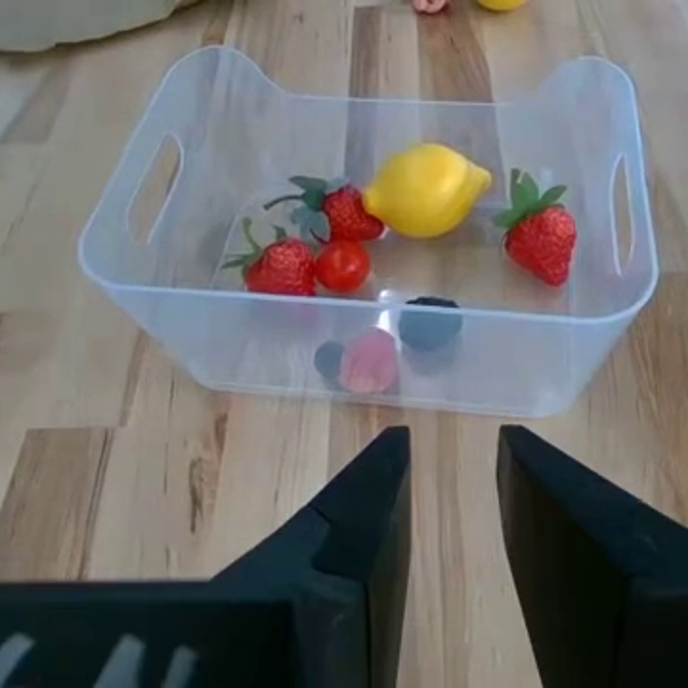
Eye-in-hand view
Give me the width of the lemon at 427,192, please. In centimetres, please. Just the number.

4.5

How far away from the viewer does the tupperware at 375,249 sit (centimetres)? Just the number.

31.5

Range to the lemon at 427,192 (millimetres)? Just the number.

276

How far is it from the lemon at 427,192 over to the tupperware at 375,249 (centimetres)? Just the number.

4.9

